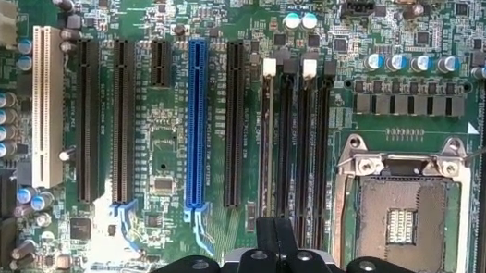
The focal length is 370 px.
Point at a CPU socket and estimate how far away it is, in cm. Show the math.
Position in the image: (405, 210)
Opposite edges: (333, 208), (469, 214)
Size in the image = √((469 - 333)² + (214 - 208)²) = 136 px
Actual size ≈ 7.7 cm
Distance = focal length × actual size / size in the image = 370 × 7.7 / 136 = 20.9 cm
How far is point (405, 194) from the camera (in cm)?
20.3
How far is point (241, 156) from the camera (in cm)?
20.2
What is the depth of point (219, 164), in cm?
20.6
